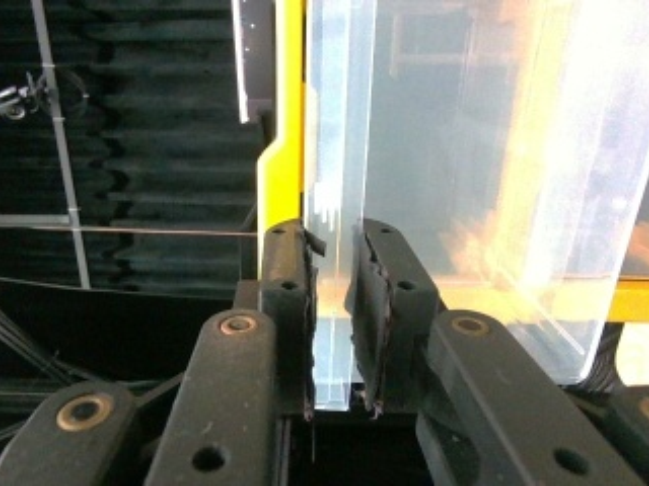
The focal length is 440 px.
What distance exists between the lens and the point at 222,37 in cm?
191.1

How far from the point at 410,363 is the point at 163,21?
218.3 cm

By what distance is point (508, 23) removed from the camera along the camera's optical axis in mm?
171

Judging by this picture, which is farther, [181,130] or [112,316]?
[181,130]

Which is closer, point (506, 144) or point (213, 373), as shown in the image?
point (213, 373)

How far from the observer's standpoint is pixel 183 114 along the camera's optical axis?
6.499 ft

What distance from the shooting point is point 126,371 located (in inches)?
49.77

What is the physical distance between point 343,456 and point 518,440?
1268mm

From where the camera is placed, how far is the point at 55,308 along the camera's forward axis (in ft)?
4.00

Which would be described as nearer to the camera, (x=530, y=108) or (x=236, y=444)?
(x=236, y=444)

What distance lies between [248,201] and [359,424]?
1.21m

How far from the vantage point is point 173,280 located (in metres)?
2.19

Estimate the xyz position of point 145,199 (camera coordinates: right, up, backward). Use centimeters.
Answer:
(-87.9, 21.3, -207.7)

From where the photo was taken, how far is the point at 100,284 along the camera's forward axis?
7.229 ft

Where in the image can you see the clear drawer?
(489, 183)

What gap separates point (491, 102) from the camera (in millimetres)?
179

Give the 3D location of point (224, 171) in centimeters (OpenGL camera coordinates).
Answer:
(-48.0, 34.2, -205.4)

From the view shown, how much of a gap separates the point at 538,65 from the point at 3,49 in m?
2.43
